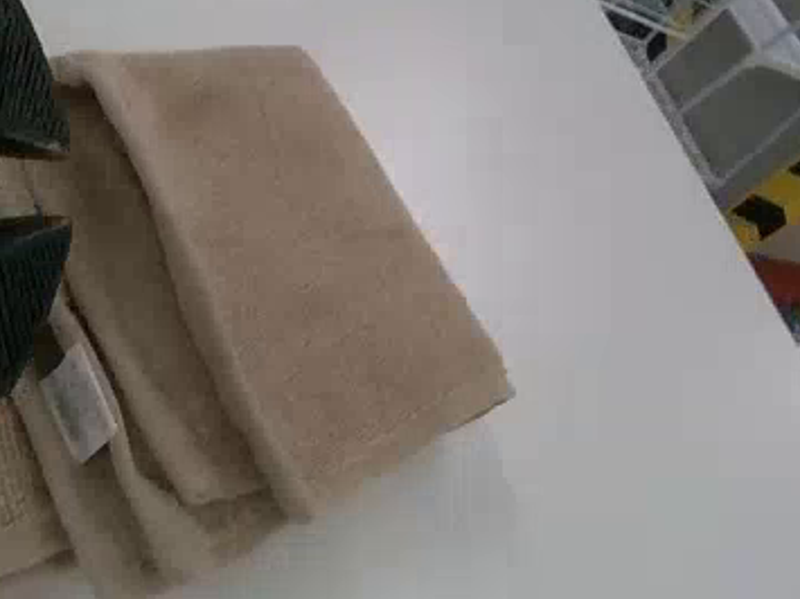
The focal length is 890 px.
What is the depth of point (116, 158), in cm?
30.0
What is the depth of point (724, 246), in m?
0.58
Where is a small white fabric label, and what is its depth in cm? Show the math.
Position in the image: (75, 390)
Opposite edges: (61, 362), (103, 447)
Apparent size = √((103 - 61)² + (447 - 362)²) = 95 px
Real size ≈ 2.8 cm
Depth = focal length × real size / apparent size = 890 × 2.8 / 95 = 26.2 cm
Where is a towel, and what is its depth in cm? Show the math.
Position in the image: (264, 323)
Opposite edges: (86, 54), (183, 579)
Apparent size = √((183 - 86)² + (579 - 54)²) = 534 px
Real size ≈ 17.0 cm
Depth = focal length × real size / apparent size = 890 × 17.0 / 534 = 28.3 cm
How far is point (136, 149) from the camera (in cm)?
28.6
